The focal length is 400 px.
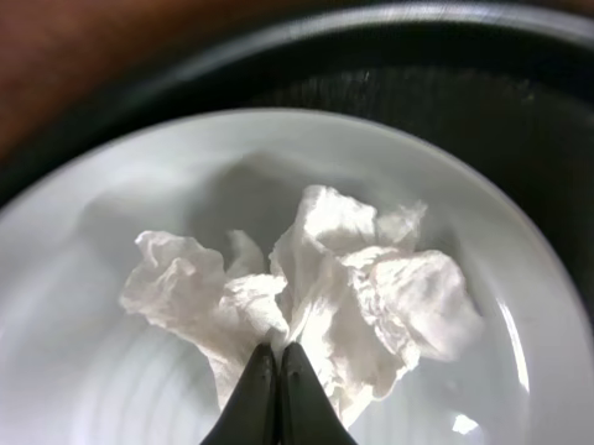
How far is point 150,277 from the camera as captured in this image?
0.351ft

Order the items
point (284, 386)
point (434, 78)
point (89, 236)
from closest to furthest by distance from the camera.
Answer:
point (284, 386) → point (89, 236) → point (434, 78)

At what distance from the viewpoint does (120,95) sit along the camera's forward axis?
94 millimetres

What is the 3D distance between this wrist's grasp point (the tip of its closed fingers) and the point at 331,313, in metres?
0.02

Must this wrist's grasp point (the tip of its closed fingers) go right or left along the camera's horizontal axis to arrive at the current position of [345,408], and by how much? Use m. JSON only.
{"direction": "right", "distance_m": 0.018}

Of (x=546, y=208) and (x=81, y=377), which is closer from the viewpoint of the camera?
(x=81, y=377)

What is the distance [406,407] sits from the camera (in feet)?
0.44

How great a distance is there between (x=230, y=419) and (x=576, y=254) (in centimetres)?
14.3

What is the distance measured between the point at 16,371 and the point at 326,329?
3.42 inches

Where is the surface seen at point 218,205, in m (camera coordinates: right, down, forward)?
(-0.022, -0.005, 0.113)

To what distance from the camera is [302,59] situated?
10.9cm

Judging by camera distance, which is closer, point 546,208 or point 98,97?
point 98,97

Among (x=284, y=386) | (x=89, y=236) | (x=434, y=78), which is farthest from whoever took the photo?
(x=434, y=78)

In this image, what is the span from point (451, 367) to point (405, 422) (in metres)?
0.02

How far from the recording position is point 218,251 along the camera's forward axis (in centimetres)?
11.5

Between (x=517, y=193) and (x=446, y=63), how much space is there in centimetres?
5.1

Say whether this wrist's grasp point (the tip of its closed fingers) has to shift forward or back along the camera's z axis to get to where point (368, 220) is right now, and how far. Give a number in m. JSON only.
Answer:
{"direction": "forward", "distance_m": 0.021}

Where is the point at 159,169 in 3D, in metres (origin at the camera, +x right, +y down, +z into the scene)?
(-0.035, -0.013, 0.101)

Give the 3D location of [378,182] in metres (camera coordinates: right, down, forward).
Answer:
(0.023, -0.011, 0.114)

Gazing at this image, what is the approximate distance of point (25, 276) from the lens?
4.01 inches

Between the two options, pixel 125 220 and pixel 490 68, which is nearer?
pixel 125 220

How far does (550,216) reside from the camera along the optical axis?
0.14m

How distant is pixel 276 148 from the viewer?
10.4 cm

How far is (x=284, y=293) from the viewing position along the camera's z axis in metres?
0.11

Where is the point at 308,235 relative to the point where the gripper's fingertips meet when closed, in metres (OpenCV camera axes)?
(0.007, -0.030, 0.014)

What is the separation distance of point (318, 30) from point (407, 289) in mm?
75

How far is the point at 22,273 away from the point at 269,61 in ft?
0.28
